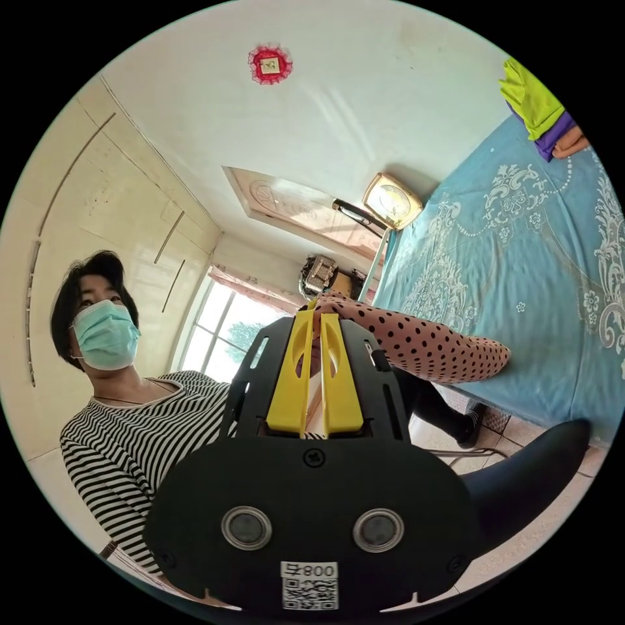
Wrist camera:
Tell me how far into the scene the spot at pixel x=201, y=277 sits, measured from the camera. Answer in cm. 409.1 centimeters
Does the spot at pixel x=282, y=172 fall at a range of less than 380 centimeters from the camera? yep
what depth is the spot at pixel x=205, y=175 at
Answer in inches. 74.8 inches
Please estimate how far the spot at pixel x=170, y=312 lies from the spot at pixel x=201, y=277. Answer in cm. 119.5 centimeters
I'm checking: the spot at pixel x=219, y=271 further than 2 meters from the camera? yep
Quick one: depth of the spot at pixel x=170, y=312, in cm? 351.1 centimeters
